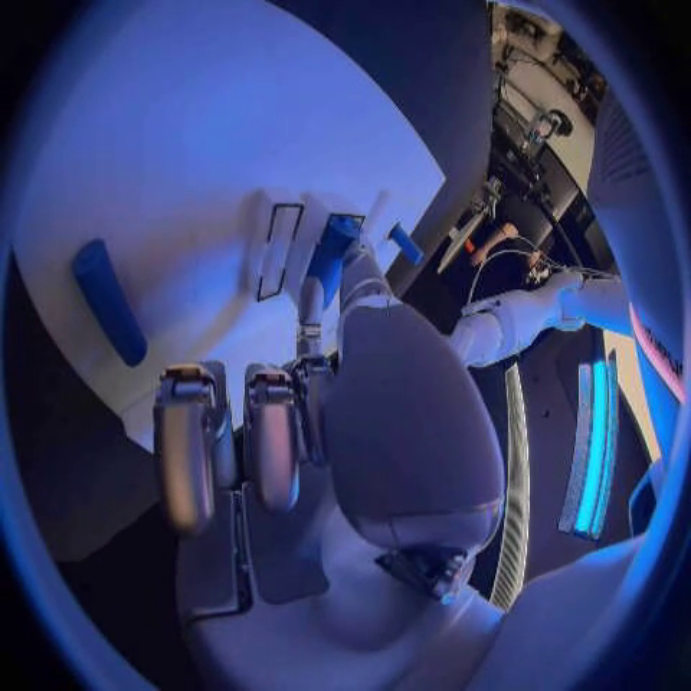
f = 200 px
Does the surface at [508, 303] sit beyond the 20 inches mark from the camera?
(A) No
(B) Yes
A
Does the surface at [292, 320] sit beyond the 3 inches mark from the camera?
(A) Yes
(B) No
A
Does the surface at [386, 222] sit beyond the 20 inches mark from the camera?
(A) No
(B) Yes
A
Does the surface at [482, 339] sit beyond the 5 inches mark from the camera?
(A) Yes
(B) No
A
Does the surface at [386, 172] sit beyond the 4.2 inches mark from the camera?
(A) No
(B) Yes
B
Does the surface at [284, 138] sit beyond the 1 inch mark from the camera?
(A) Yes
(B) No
A
